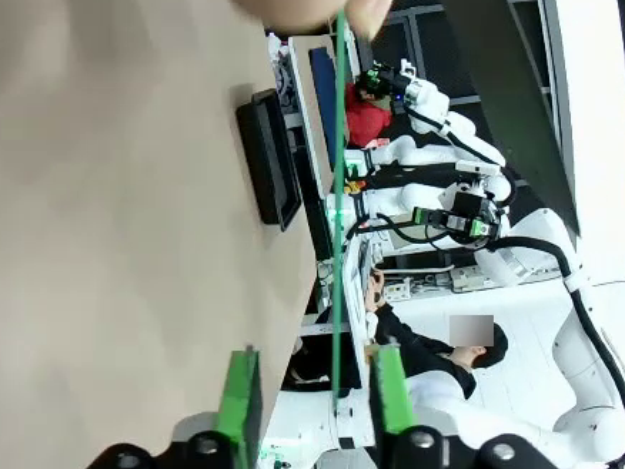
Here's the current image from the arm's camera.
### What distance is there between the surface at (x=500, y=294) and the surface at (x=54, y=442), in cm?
~505.1cm

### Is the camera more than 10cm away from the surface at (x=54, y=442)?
yes

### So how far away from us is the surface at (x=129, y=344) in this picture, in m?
~0.350m

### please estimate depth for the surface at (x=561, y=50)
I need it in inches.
~153.8in

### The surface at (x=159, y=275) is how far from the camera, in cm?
~41.1cm

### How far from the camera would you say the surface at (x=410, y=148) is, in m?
~2.624m

